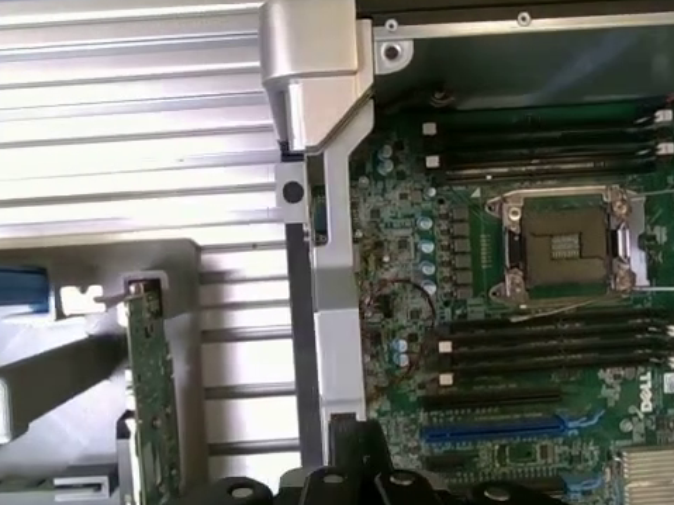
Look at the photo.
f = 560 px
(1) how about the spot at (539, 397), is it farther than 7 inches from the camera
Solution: yes
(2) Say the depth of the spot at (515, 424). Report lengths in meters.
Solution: Somewhere near 0.364 meters.
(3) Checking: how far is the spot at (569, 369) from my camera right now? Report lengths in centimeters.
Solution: I'd estimate 36.8 centimeters.
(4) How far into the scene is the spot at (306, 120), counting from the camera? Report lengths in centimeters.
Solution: Close to 21.6 centimeters.
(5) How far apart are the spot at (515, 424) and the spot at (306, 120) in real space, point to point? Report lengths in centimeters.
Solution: About 25.6 centimeters apart.
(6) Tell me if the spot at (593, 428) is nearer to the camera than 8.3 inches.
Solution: no
